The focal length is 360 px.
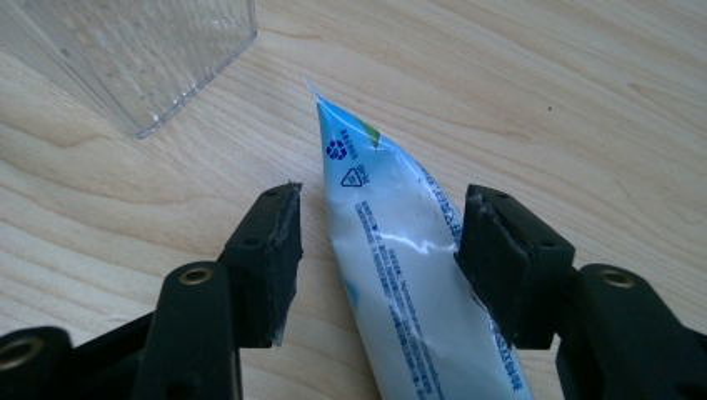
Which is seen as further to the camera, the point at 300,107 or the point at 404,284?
the point at 300,107

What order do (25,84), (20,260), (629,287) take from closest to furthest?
(629,287) → (20,260) → (25,84)

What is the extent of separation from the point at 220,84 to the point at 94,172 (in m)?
0.065

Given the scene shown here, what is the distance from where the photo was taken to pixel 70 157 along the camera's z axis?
14.8 centimetres

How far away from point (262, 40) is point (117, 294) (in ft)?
0.425

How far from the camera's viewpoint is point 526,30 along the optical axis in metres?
0.199

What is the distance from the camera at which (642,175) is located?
17.1 centimetres

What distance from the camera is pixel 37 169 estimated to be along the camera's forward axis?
14.5cm

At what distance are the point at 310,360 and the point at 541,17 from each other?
0.705ft

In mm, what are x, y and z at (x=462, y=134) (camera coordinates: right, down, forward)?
(52, -31, 170)

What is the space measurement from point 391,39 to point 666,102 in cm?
14.9

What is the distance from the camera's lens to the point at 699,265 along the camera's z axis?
157 millimetres

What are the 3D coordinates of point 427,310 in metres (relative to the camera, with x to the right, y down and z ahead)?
(0.022, 0.033, 0.106)

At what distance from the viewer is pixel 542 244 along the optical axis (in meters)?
0.071

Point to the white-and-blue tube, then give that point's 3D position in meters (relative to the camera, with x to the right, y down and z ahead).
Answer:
(392, 250), at (0.012, 0.016, 0.113)

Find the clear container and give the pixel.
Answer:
(142, 50)

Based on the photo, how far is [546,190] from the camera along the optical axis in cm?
16.3

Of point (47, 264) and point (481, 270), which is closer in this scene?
point (481, 270)

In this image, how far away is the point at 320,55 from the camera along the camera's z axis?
0.179 m

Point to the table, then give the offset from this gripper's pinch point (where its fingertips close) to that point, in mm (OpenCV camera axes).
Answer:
(586, 100), offset (111, -57, 72)
